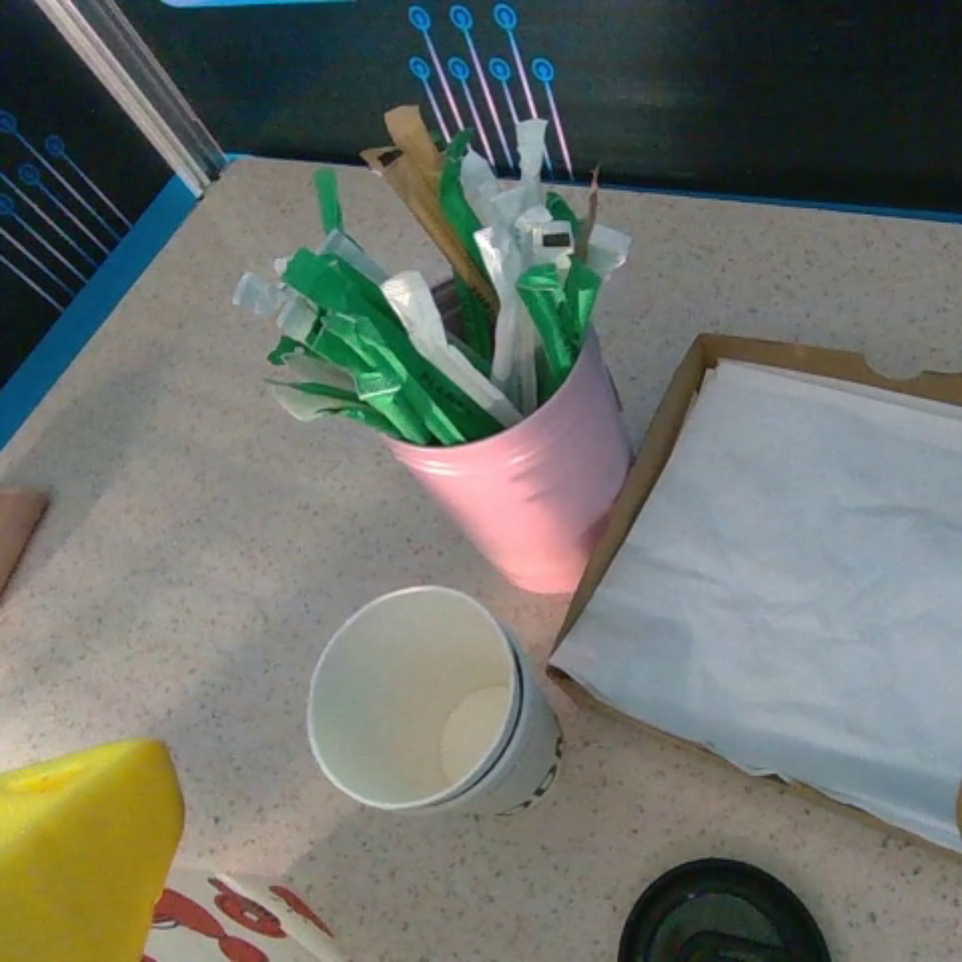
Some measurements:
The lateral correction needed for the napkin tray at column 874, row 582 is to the right.
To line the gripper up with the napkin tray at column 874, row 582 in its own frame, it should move 0.15 m right and 0.13 m down.
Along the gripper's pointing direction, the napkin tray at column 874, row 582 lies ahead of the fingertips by 0.25 m.
